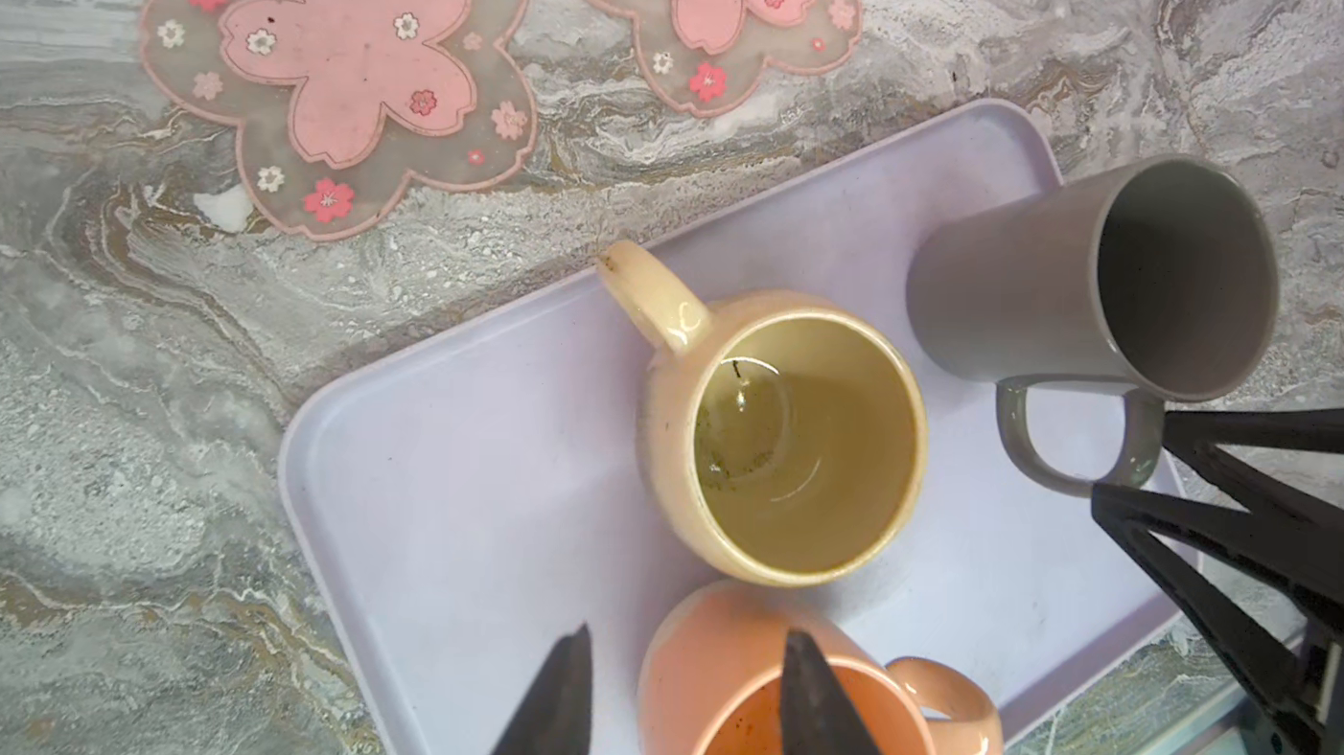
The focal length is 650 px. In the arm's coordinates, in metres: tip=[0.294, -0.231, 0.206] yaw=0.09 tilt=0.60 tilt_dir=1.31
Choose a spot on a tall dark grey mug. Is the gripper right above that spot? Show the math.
Tall dark grey mug: at (1054, 314)
Where the gripper would land: (579, 466)
Gap right in the image ~ 0.162 m
Gap up in the image ~ 0.058 m
Image right, in the arm's axes = (cos(yaw), sin(yaw)) = (cos(0.09), sin(0.09)) = (0.996, 0.090)
Image up, in the arm's axes = (-sin(yaw), cos(yaw)) = (-0.090, 0.996)
Move = gap right * image right + gap up * image up = 0.162 * (0.996, 0.090) + 0.058 * (-0.090, 0.996) = (0.156, 0.072) m
New position = tip + move = (0.294, -0.231) + (0.156, 0.072) = (0.450, -0.159) m
Distance to move = sqrt(0.156**2 + 0.072**2) = 0.172 m
Lined up (within 0.02 m)? 0.172 >= 0.02, so no
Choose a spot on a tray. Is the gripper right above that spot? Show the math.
Tray: at (479, 526)
Where the gripper would land: (579, 466)
Gap right in the image ~ -0.041 m
Gap up in the image ~ -0.021 m
Image right, in the arm's axes = (cos(yaw), sin(yaw)) = (cos(0.09), sin(0.09)) = (0.996, 0.090)
Image up, in the arm's axes = (-sin(yaw), cos(yaw)) = (-0.090, 0.996)
Move = gap right * image right + gap up * image up = -0.041 * (0.996, 0.090) + (-0.021) * (-0.090, 0.996) = (-0.039, -0.025) m
New position = tip + move = (0.294, -0.231) + (-0.039, -0.025) = (0.255, -0.256) m
Distance to move = sqrt((-0.039)**2 + (-0.025)**2) = 0.046 m
Lined up (within 0.02 m)? 0.046 >= 0.02, so no
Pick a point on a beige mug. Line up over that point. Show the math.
Beige mug: at (780, 422)
Where the gripper would land: (579, 466)
Gap right in the image ~ 0.086 m
Gap up in the image ~ 0.017 m
Image right, in the arm's axes = (cos(yaw), sin(yaw)) = (cos(0.09), sin(0.09)) = (0.996, 0.090)
Image up, in the arm's axes = (-sin(yaw), cos(yaw)) = (-0.090, 0.996)
Move = gap right * image right + gap up * image up = 0.086 * (0.996, 0.090) + 0.017 * (-0.090, 0.996) = (0.084, 0.025) m
New position = tip + move = (0.294, -0.231) + (0.084, 0.025) = (0.378, -0.206) m
Distance to move = sqrt(0.084**2 + 0.025**2) = 0.088 m
Already lined up (within 0.02 m)? 0.088 >= 0.02, so no
